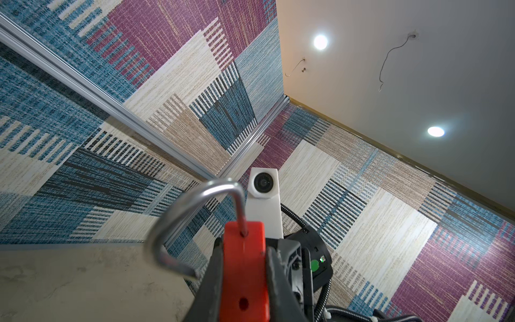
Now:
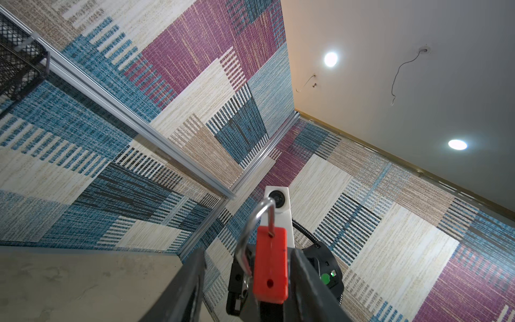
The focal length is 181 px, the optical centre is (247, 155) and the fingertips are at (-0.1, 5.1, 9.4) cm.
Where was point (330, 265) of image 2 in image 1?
[320, 251]
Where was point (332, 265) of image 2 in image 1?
[321, 250]
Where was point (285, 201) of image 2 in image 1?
[273, 184]
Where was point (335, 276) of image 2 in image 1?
[324, 262]
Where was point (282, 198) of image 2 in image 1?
[270, 182]
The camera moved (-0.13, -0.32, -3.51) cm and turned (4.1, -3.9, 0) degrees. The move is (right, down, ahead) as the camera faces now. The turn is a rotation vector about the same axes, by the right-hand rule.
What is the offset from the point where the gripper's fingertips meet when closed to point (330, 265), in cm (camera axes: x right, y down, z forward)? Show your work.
Same point in image 1: (320, 251)
Lens distortion: small
Corrected for the turn = (320, 251) rotated by (-4.1, 3.9, 0) degrees = (338, 272)
Parallax in x = 338 - 330 = 8 px, too small to triangulate
Depth ≈ 26.6 cm
Right of the camera ≈ 12.4 cm
Down from the camera ≈ 15.2 cm
Offset = (right, down, depth) - fingertips = (12.4, 15.2, 26.6) - (-0.1, 5.1, 9.4) = (12.5, 10.1, 17.2) cm
Would closing now pinch that exact spot? no
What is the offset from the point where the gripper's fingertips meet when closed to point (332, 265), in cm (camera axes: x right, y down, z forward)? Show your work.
Same point in image 1: (321, 250)
Lens distortion: small
Corrected for the turn = (321, 250) rotated by (-4.1, 3.9, 0) degrees = (339, 271)
Parallax in x = 339 - 332 = 7 px, too small to triangulate
Depth ≈ 26.6 cm
Right of the camera ≈ 12.7 cm
Down from the camera ≈ 15.2 cm
Offset = (right, down, depth) - fingertips = (12.7, 15.2, 26.6) - (-0.1, 5.1, 9.4) = (12.8, 10.1, 17.2) cm
Would closing now pinch that exact spot? no
